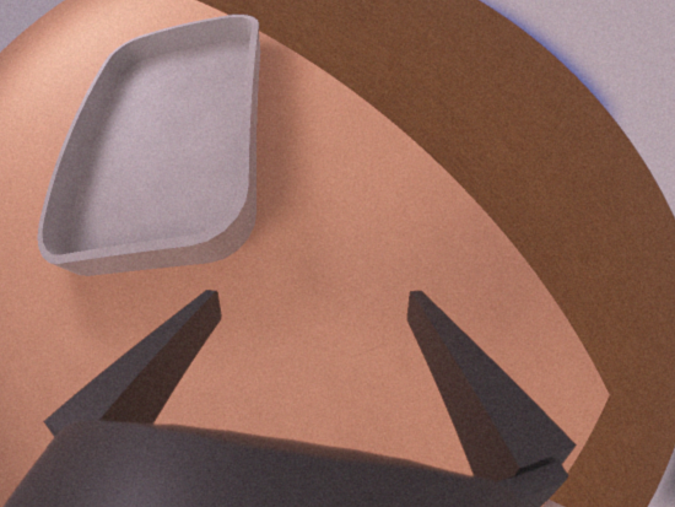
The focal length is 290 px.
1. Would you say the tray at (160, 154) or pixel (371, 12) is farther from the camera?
Between the tray at (160, 154) and pixel (371, 12), the object deeper in the scene is pixel (371, 12).
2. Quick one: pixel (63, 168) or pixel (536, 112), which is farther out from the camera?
Of pixel (536, 112) and pixel (63, 168), the camera is farther from pixel (536, 112).
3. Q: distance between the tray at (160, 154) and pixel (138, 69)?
Between the tray at (160, 154) and pixel (138, 69), the distance is 18.6 cm.
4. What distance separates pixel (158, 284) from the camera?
The range from the camera to pixel (158, 284) is 19.6 cm.
